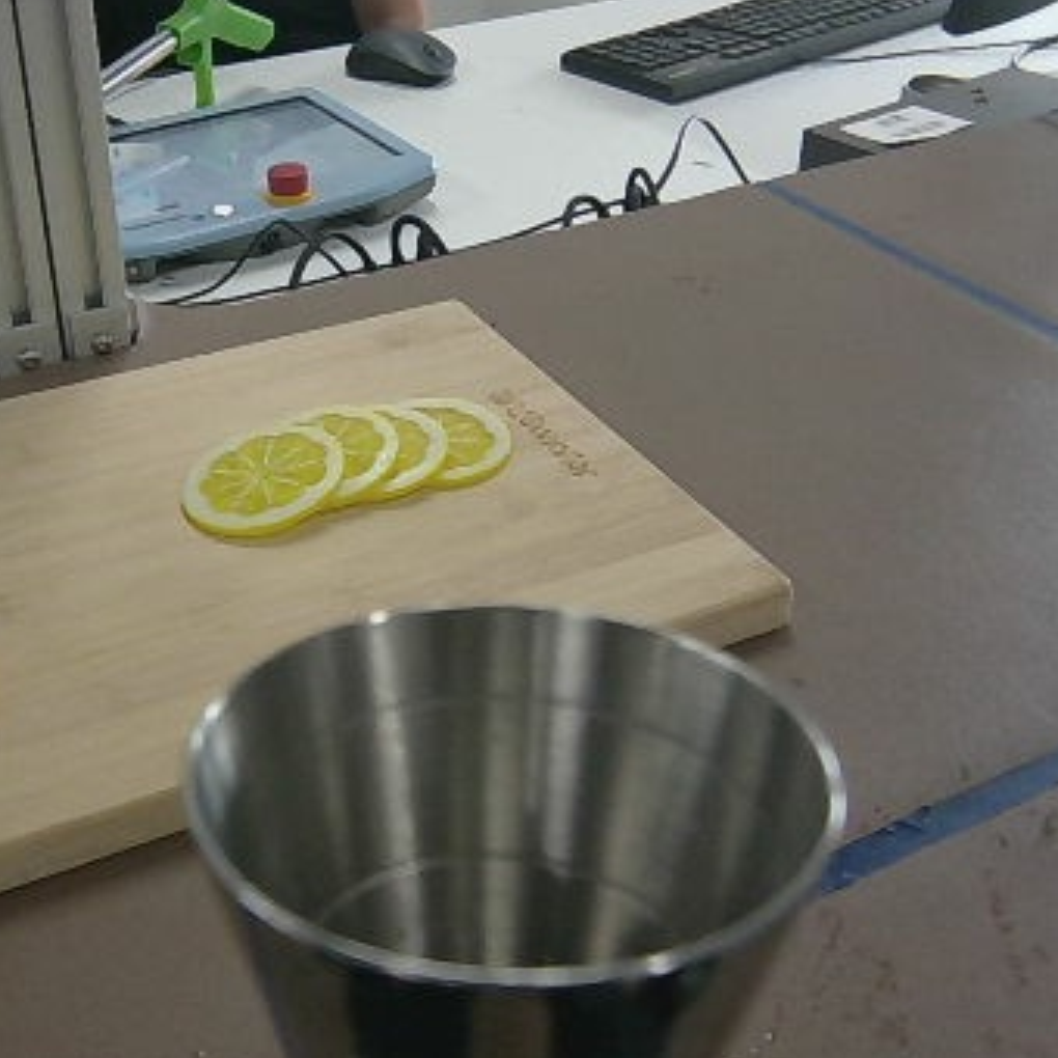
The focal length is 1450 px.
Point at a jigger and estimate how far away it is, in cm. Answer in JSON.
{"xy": [514, 841], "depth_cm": 16.6}
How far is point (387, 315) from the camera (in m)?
0.671
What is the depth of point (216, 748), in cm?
14.0
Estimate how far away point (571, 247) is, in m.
0.737
